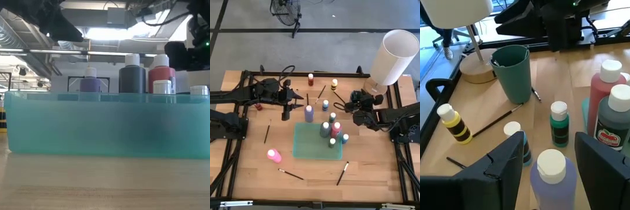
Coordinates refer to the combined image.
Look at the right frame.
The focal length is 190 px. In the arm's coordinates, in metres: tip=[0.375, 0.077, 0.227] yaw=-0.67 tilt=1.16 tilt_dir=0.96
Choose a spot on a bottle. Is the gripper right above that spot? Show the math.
Bottle: pixel (551, 174)
Going straight down, the gripper lands at: (557, 203)
Gap right in the image ≈ -0.003 m
Gap up in the image ≈ 0.015 m
Image right, in the arm's axes = (cos(yaw), sin(yaw)) = (cos(-0.67), sin(-0.67)) = (0.784, -0.621)
Image up, in the arm's axes = (-sin(yaw), cos(yaw)) = (0.621, 0.784)
Move = gap right · image right + gap up · image up = -0.003 · (0.784, -0.621) + 0.015 · (0.621, 0.784) = (0.007, 0.014) m
Target = tip + move = (0.375, 0.077) + (0.007, 0.014) = (0.382, 0.091) m
Length of the move = √(0.007² + 0.014²) = 0.016 m
Lined up (within 0.02 m)? 0.016 < 0.02, so yes
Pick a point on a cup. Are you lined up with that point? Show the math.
Cup: pixel (512, 73)
Going straight down, the gripper lands at: (557, 203)
Gap right in the image ≈ -0.066 m
Gap up in the image ≈ 0.260 m
Image right, in the arm's axes = (cos(yaw), sin(yaw)) = (cos(-0.67), sin(-0.67)) = (0.784, -0.621)
Image up, in the arm's axes = (-sin(yaw), cos(yaw)) = (0.621, 0.784)
Move = gap right · image right + gap up · image up = -0.066 · (0.784, -0.621) + 0.260 · (0.621, 0.784) = (0.110, 0.245) m
Target = tip + move = (0.375, 0.077) + (0.110, 0.245) = (0.485, 0.322) m
Length of the move = √(0.110² + 0.245²) = 0.269 m
Lined up (within 0.02 m)? 0.269 ≥ 0.02, so no
